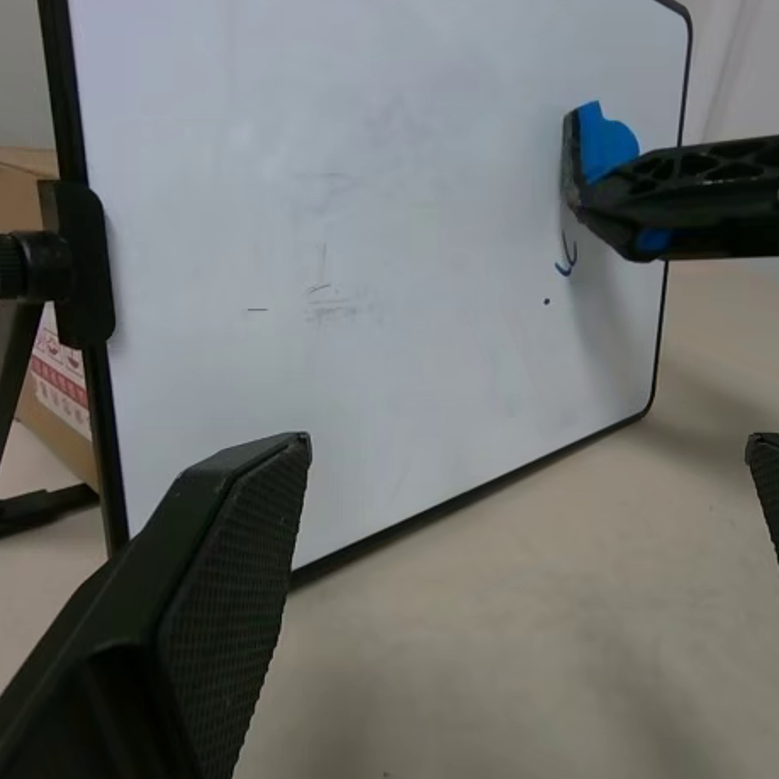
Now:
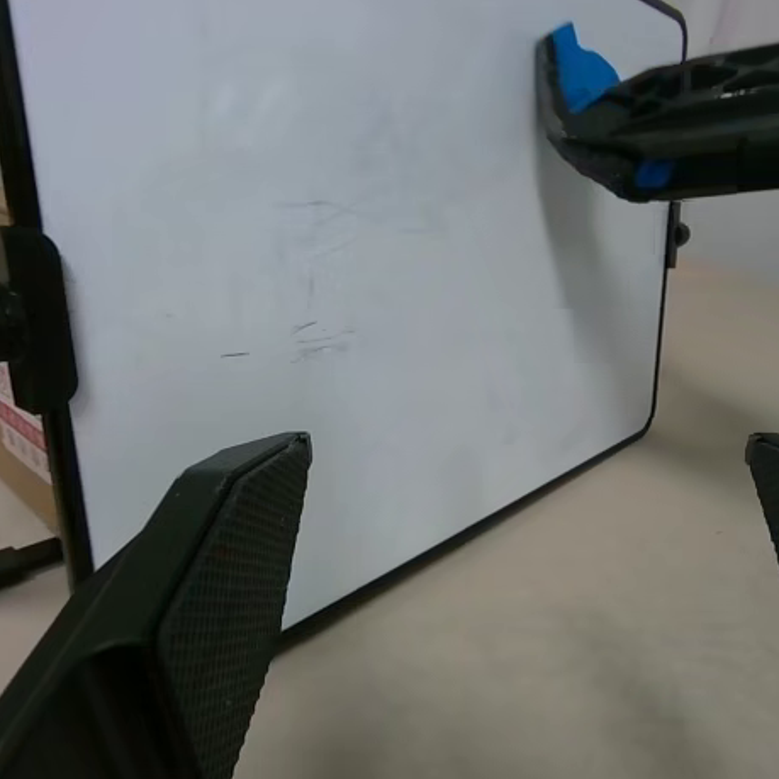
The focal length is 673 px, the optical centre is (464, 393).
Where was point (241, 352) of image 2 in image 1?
[260, 308]
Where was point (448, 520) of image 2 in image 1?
[449, 482]
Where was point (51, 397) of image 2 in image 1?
[91, 336]
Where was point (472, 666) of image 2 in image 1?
[465, 613]
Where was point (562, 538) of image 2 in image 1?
[557, 507]
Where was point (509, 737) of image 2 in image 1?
[496, 675]
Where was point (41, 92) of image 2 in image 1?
[92, 64]
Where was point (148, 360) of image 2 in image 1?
[177, 309]
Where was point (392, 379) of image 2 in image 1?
[399, 344]
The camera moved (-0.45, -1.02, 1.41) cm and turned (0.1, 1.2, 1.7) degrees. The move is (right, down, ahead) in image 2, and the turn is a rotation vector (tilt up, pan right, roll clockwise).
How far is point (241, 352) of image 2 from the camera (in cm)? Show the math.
In image 1: (260, 308)
Lens distortion: small
Without the rotation = (260, 308) rotated by (-0.1, -1.2, -1.7) degrees = (242, 315)
Shift in y = 315 − 352 = -37 px
Pixels from centre = 315 − 393 = -78 px
Depth = (focal length × move down − pixels from centre × move ahead) ÷ shift = (673 × (-1.02) − (-78) × 1.41) ÷ (-37) = (-686.46 − (-109.98)) ÷ (-37) = -576.48 ÷ (-37) = 15.6 cm
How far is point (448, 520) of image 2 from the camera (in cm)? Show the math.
In image 1: (449, 482)
Lens distortion: small
Without the rotation = (449, 482) rotated by (-0.1, -1.2, -1.7) degrees = (438, 484)
Shift in y = 484 − 520 = -36 px
Pixels from centre = 484 − 393 = 91 px
Depth = (focal length × move down − pixels from centre × move ahead) ÷ shift = (673 × (-1.02) − 91 × 1.41) ÷ (-36) = (-686.46 − 128.31) ÷ (-36) = -814.77 ÷ (-36) = 22.6 cm
